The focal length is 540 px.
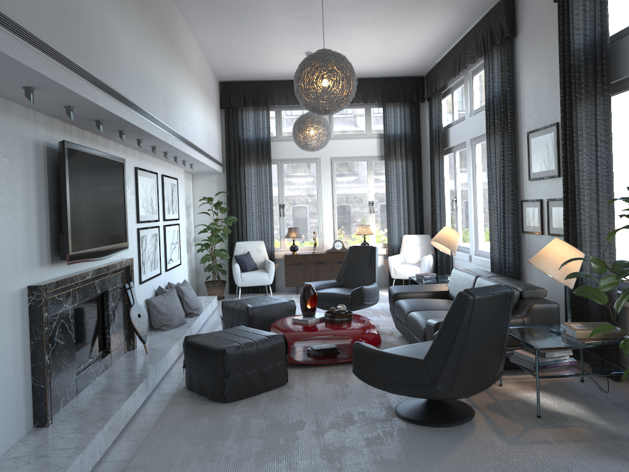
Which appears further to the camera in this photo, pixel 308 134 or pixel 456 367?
pixel 308 134

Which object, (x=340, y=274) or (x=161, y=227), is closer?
(x=161, y=227)

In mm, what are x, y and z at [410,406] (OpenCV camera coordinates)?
(585, 1171, 3315)

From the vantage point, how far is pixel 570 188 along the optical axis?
4.24 meters

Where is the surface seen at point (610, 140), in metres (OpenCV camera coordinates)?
(2.02, -0.50, 3.72)

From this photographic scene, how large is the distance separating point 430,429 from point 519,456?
0.52 meters

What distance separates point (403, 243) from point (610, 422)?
17.8ft

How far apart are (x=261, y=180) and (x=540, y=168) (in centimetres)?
450

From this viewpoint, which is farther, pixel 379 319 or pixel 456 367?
pixel 379 319

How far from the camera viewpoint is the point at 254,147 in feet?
27.6

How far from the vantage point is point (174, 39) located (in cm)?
516

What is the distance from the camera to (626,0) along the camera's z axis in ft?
12.3

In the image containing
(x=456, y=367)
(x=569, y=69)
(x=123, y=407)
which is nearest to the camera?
(x=456, y=367)

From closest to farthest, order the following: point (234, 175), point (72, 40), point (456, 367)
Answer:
1. point (72, 40)
2. point (456, 367)
3. point (234, 175)

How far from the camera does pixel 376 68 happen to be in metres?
8.00

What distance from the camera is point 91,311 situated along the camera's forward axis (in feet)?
12.7

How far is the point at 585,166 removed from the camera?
402 centimetres

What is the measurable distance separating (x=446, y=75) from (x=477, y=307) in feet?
16.7

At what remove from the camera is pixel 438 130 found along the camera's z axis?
7.95 m

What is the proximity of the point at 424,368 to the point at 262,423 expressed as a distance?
41.1 inches

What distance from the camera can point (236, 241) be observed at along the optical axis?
27.6 ft

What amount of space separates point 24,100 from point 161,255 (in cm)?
330

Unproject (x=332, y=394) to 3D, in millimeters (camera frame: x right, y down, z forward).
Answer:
(123, 1226, 3695)
